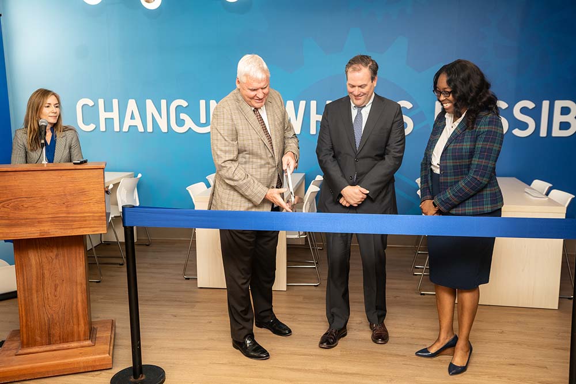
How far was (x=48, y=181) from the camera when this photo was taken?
2.75 meters

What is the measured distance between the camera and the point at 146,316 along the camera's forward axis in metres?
3.87

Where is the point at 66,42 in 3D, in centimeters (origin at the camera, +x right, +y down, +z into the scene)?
(-252, -170, 589)

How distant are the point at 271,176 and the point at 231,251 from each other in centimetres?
52

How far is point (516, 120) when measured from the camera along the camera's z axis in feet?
18.0

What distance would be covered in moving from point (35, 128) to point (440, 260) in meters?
2.86

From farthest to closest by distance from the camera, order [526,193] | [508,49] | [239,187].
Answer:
[508,49] > [526,193] > [239,187]

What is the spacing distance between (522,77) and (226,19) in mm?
3218

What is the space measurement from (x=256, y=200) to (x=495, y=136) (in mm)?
1372

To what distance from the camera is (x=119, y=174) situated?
18.6 feet

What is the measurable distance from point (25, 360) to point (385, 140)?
97.9 inches

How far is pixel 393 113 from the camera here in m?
3.23

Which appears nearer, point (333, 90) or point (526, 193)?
point (526, 193)

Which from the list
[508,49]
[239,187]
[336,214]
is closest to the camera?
[336,214]

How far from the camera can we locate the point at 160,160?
6.04m

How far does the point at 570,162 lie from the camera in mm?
5496

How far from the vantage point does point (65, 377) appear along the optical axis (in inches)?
118

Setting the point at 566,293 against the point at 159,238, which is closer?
the point at 566,293

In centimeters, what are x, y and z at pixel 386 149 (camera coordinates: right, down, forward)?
(62, -27, 329)

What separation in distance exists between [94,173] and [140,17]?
3.53m

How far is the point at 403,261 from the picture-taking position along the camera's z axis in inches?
208

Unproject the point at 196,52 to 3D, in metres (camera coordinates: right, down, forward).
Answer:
(-1.03, -1.56, 5.80)

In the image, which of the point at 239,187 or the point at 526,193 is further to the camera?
the point at 526,193
